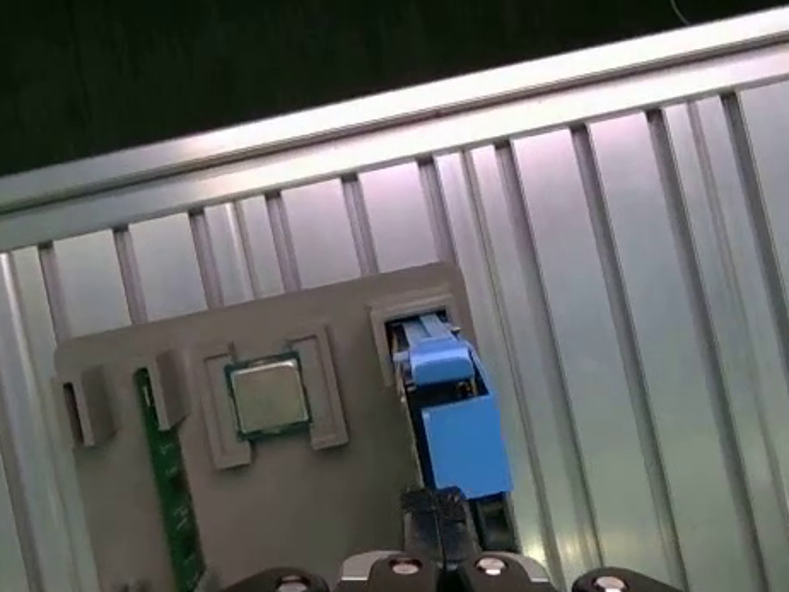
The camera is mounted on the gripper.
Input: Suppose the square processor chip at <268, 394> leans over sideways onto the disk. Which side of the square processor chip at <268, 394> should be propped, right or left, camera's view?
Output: right
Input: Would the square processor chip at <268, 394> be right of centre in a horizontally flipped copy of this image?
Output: yes
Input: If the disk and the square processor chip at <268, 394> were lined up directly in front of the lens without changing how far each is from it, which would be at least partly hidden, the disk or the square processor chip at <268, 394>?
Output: the square processor chip
